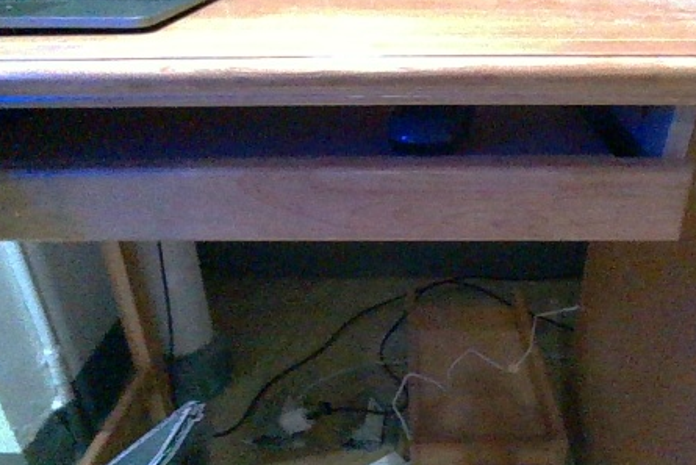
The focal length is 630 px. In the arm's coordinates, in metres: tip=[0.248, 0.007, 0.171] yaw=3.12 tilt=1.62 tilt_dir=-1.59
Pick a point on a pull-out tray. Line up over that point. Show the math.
Pull-out tray: pixel (297, 198)
Going straight down, the gripper lands at: (455, 449)
Error right in the image: about -0.078 m
Error up in the image: about 0.283 m
Image right, in the arm's axes = (cos(yaw), sin(yaw)) = (cos(3.12), sin(3.12)) = (-1.000, 0.022)
Image up, in the arm's axes = (-sin(yaw), cos(yaw)) = (-0.022, -1.000)
Move = error right * image right + error up * image up = -0.078 * (-1.000, 0.022) + 0.283 * (-0.022, -1.000) = (0.072, -0.285) m
Target = tip + move = (0.248, 0.007) + (0.072, -0.285) = (0.320, -0.278) m
Distance to move = sqrt(0.072^2 + (-0.285)^2) = 0.294 m
Lined up before moving (within 0.02 m)? 0.294 >= 0.02, so no
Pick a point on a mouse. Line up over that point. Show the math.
Mouse: pixel (427, 127)
Going straight down, the gripper lands at: (455, 449)
Error right in the image: about 0.002 m
Error up in the image: about 0.303 m
Image right, in the arm's axes = (cos(yaw), sin(yaw)) = (cos(3.12), sin(3.12)) = (-1.000, 0.022)
Image up, in the arm's axes = (-sin(yaw), cos(yaw)) = (-0.022, -1.000)
Move = error right * image right + error up * image up = 0.002 * (-1.000, 0.022) + 0.303 * (-0.022, -1.000) = (-0.009, -0.303) m
Target = tip + move = (0.248, 0.007) + (-0.009, -0.303) = (0.239, -0.296) m
Distance to move = sqrt((-0.009)^2 + (-0.303)^2) = 0.303 m
Lined up before moving (within 0.02 m)? 0.303 >= 0.02, so no
